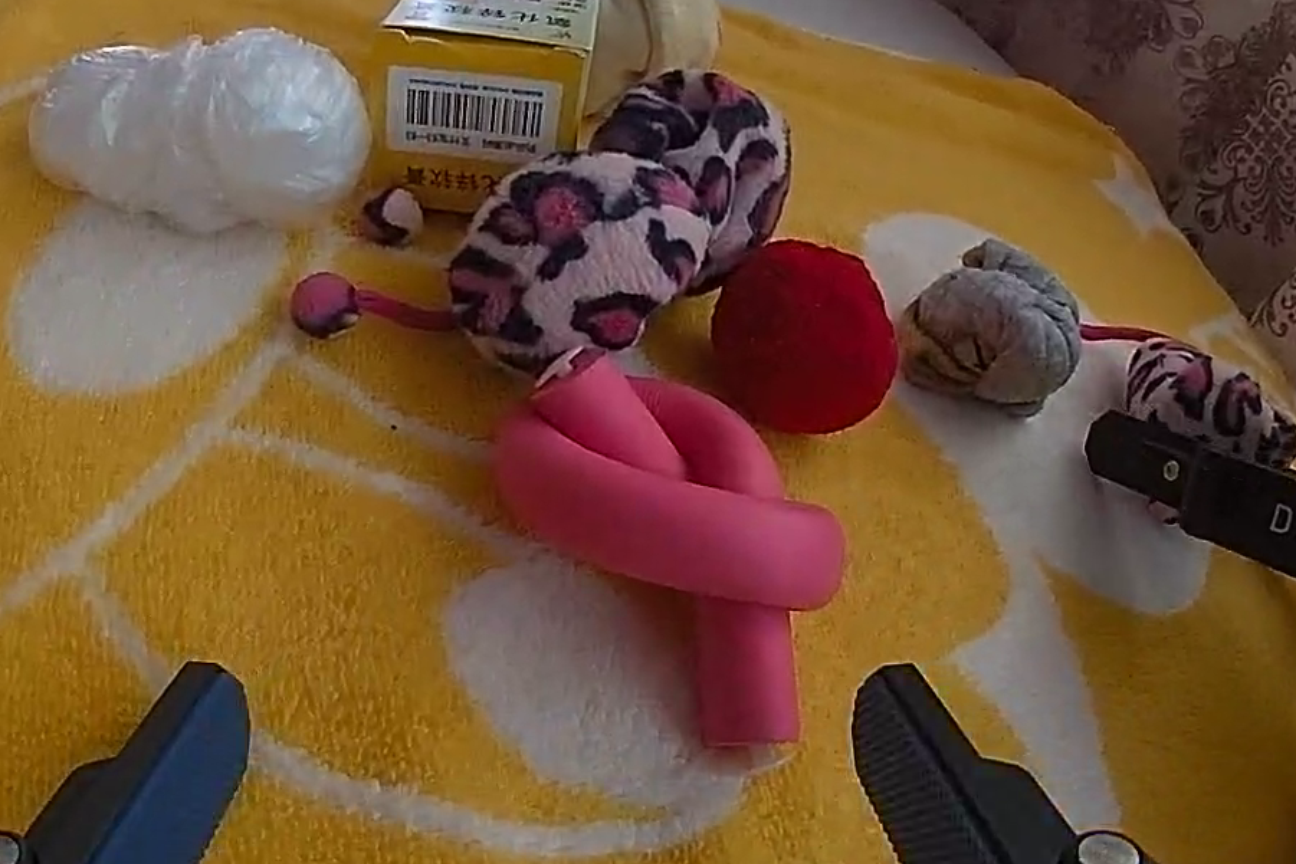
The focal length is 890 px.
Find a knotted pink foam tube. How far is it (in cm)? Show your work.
Location: (650, 482)
Edge pixels: (555, 375), (793, 658)
Span in the image = sqrt((793 - 555)^2 + (658 - 375)^2) = 370 px
Physical span ≈ 5.9 cm
Depth = focal length * physical span / span in the image = 890 * 5.9 / 370 = 14.2 cm
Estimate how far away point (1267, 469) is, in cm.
16.0
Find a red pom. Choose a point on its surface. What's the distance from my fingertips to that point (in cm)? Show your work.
Where the fingertips would meet: at (548, 663), depth ≈ 13.1 cm
Red pom: at (803, 332), depth ≈ 16.5 cm
Forward = object depth - fingertip depth = 16.5 - 13.1 = 3.4 cm
Right of the fingertips ≈ 4.9 cm
Down from the fingertips ≈ -5.4 cm
Straight-line distance = sqrt(forward^2 + right^2 + down^2) = sqrt(3.4^2 + 4.9^2 + (-5.4)^2) = 8.0 cm
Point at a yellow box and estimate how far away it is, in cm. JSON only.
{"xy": [482, 59], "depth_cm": 16.6}
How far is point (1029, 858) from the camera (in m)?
0.07
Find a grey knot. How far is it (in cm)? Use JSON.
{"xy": [994, 325], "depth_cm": 19.0}
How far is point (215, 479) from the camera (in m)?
0.14
